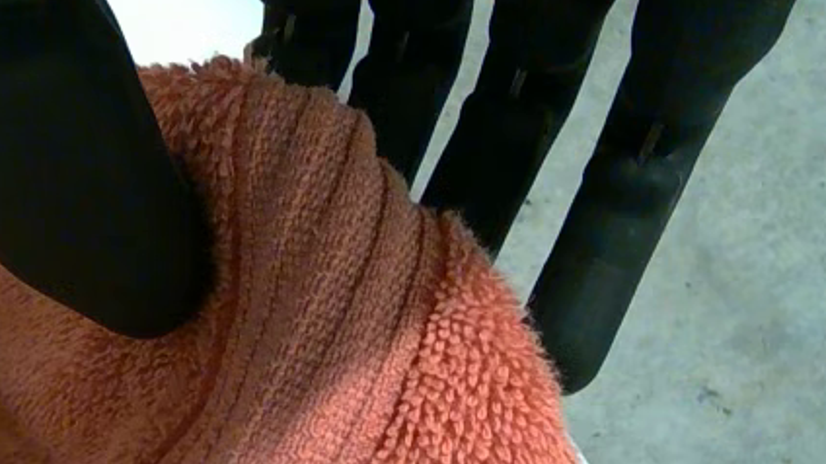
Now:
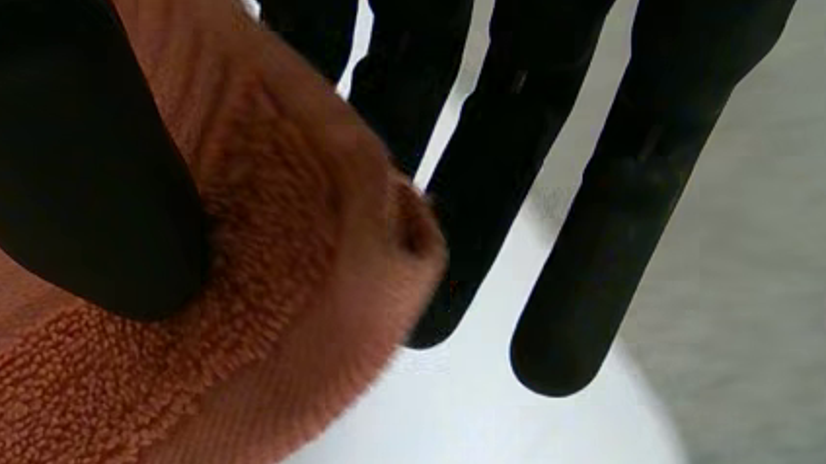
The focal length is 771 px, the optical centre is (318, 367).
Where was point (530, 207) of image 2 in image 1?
[595, 434]
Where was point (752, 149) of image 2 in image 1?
[824, 388]
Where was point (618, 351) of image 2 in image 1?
out of view
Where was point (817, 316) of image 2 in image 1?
out of view
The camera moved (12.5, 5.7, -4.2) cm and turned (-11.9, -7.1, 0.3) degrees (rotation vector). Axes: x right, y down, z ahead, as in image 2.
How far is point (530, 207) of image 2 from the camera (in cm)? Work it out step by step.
Match in image 1: (595, 434)
Lens distortion: small
With the camera's turn undone = (595, 434) rotated by (11.9, 7.1, -0.3) degrees = (710, 270)
Disparity in x = 710 - 530 = 180 px
Pixels from centre = 710 - 318 = 392 px
Depth = (focal length * move right - pixels from centre * move ahead) / disparity = (771 * 12.5 - 392 * (-4.2)) / 180 = (9637.5 - (-1646.4)) / 180 = 11283.9 / 180 = 62.7 cm
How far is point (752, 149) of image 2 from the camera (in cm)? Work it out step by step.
Match in image 1: (824, 388)
Lens distortion: small
With the camera's turn undone = (824, 388) rotated by (11.9, 7.1, -0.3) degrees = (984, 217)
Disparity in x = 984 - 752 = 232 px
Pixels from centre = 984 - 318 = 666 px
Depth = (focal length * move right - pixels from centre * move ahead) / disparity = (771 * 12.5 - 666 * (-4.2)) / 232 = (9637.5 - (-2797.2)) / 232 = 12434.7 / 232 = 53.6 cm
